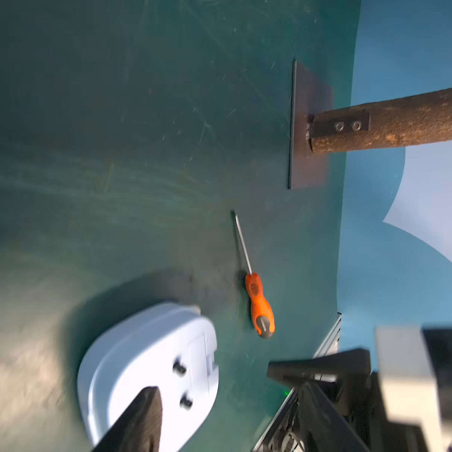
How much lateral travel brings the tool tip in line with the orange-handled screwdriver @ [261, 313]? Measure in cm. Number only. Count right as positive. -> 3.2
What advance is still needed to bring the fingertips level with the orange-handled screwdriver @ [261, 313]? Measure in cm. Number only. -> 16.2
